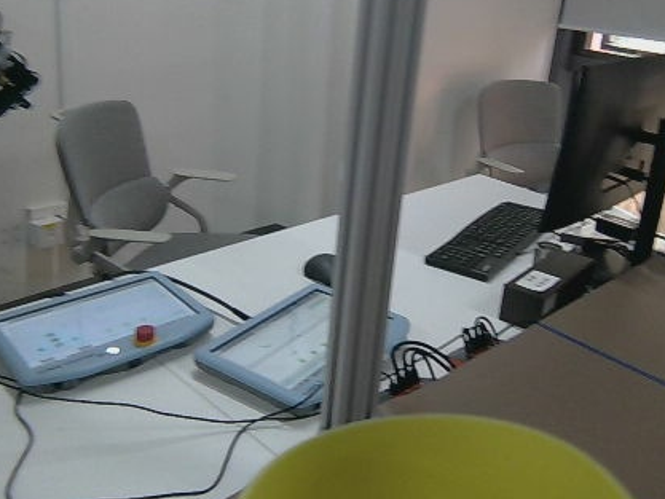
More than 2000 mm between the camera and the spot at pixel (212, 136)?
yes
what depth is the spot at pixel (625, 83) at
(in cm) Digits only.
130.9
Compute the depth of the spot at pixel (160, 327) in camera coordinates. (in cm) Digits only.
117.2
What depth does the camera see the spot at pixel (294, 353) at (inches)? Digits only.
45.0
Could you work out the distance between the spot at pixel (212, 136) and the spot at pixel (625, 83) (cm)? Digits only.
180.7
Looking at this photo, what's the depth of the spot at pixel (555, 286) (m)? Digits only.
1.270
